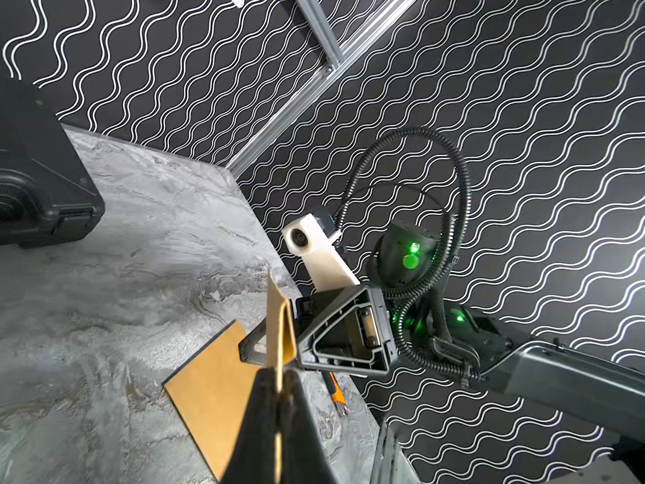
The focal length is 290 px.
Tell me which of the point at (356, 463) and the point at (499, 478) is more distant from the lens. point at (499, 478)
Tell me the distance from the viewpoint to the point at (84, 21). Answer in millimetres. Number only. 330
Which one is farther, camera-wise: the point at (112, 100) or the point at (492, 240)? point at (492, 240)
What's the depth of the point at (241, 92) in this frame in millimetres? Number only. 625
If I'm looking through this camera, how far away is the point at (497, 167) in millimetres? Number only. 649
